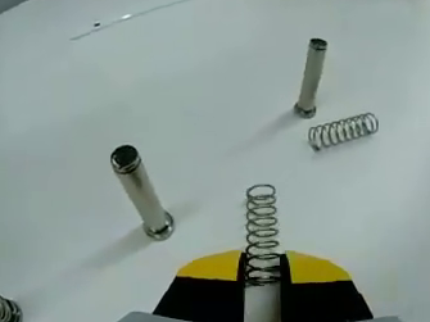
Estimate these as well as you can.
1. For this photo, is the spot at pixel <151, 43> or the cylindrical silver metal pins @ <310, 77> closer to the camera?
the cylindrical silver metal pins @ <310, 77>
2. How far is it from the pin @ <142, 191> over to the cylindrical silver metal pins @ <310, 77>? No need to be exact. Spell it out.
thirteen centimetres
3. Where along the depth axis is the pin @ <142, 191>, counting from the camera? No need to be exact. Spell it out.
eleven centimetres
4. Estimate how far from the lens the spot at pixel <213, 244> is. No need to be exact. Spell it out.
thirteen centimetres
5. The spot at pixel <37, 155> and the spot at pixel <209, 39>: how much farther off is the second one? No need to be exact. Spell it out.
ten centimetres
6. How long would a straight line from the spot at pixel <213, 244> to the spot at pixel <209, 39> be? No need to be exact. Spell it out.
twenty-three centimetres
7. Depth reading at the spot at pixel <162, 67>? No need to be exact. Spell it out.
twenty-four centimetres
